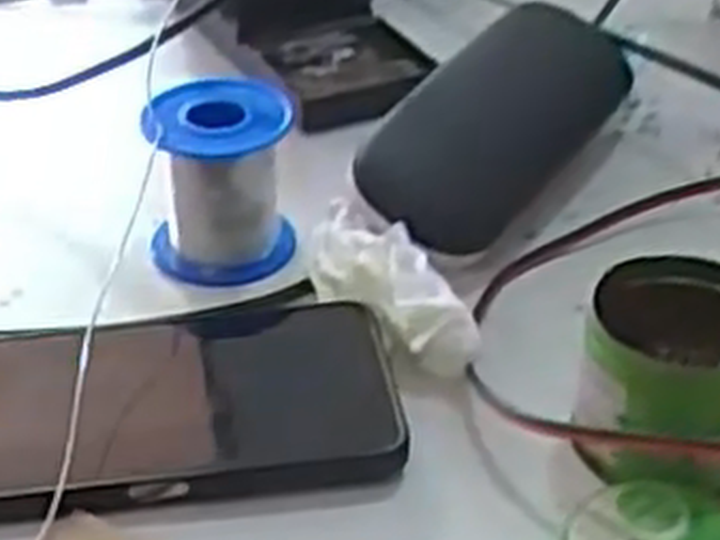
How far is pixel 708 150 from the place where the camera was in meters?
0.57

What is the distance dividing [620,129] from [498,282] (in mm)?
121

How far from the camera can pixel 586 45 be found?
558mm

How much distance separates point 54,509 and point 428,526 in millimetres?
108

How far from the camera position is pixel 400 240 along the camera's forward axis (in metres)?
0.47

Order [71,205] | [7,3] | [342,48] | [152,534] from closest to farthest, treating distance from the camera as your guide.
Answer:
[152,534]
[71,205]
[342,48]
[7,3]

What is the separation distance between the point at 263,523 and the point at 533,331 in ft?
0.40

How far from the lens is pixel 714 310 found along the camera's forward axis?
16.63 inches

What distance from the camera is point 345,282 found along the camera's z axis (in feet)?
1.55

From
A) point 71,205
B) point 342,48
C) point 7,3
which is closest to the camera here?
point 71,205

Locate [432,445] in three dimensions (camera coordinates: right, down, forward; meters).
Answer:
(0.022, 0.054, 0.434)

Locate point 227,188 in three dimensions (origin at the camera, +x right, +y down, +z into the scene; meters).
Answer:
(-0.046, -0.028, 0.490)

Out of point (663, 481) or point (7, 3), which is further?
point (7, 3)

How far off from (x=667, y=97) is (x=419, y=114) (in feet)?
0.45

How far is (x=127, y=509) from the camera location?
1.335 ft

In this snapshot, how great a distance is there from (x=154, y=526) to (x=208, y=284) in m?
0.12

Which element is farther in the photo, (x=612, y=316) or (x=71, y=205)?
(x=71, y=205)

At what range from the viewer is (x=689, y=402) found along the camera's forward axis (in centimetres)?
39.5

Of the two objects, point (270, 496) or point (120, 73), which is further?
point (120, 73)

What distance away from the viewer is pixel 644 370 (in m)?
0.40

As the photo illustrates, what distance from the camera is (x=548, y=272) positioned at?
50.3 centimetres

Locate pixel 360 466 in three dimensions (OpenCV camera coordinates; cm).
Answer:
(0.0, 5.8, 41.3)

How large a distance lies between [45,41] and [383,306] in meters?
0.33
